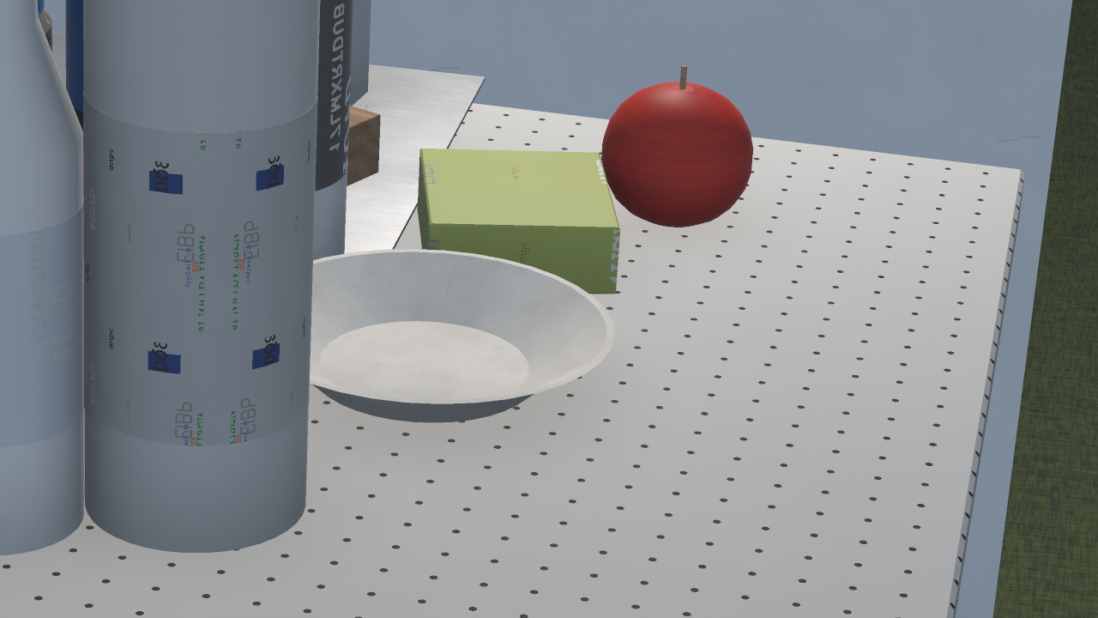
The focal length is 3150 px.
- Distance of the plate at (447,333) from the lens (centimetres)? Round it.
- Approximately 122 cm.
- What's the straight distance from the plate at (447,333) over to the surface at (249,125) (centimetres)? Round it.
- Roughly 23 cm.
- Estimate the camera's range to the box at (522,210). (Unit: centimetres) Round it.
- Roughly 127 cm from the viewpoint.
- The surface at (116,489) — depth (centimetres)? Round it.
- 105 cm.
- Find the distance between the surface at (249,125) and the camera. (Unit: centimetres) Round it.
- Estimated at 100 cm.
- How far into the scene is the surface at (30,560), counting from the camera (centimetres)? Round it.
- The camera is 104 cm from the surface at (30,560).
- Tell me the distance between the camera and the surface at (214,440). (Unit: centimetres) Round it.
- Around 104 cm.
